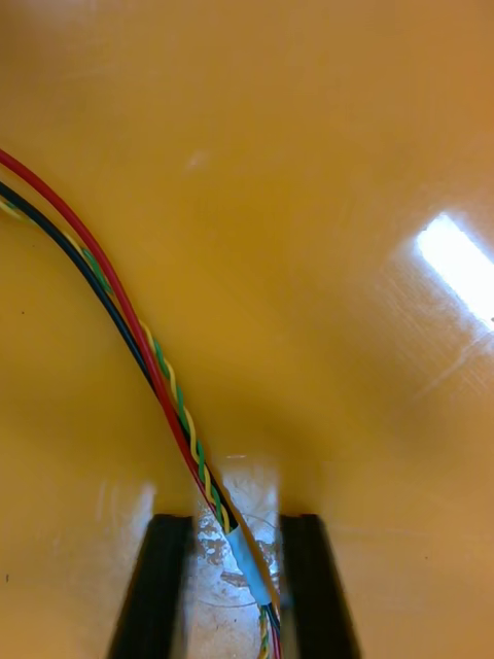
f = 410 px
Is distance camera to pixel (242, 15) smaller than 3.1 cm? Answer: No
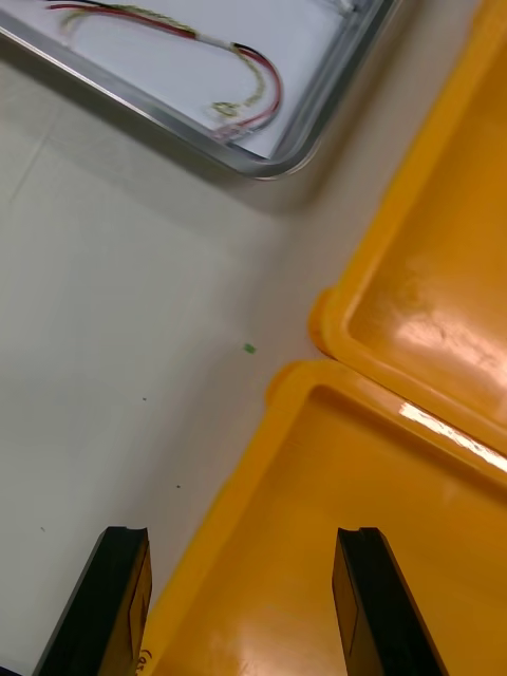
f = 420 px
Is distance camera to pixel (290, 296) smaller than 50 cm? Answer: Yes
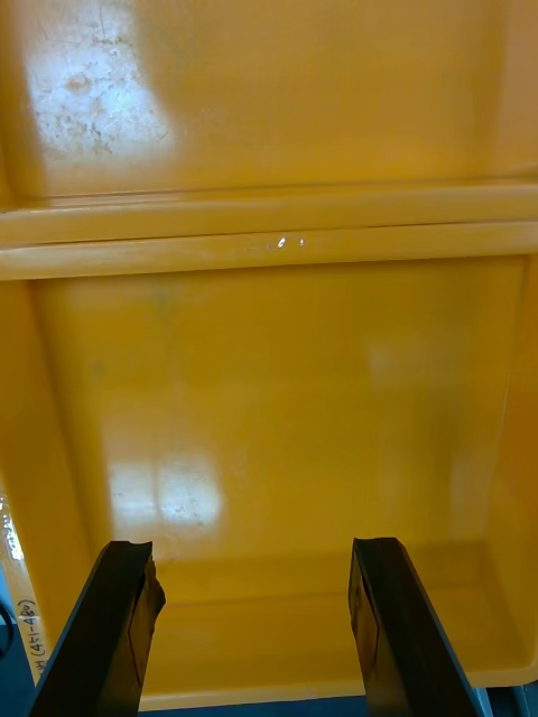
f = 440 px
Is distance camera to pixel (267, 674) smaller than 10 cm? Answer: No
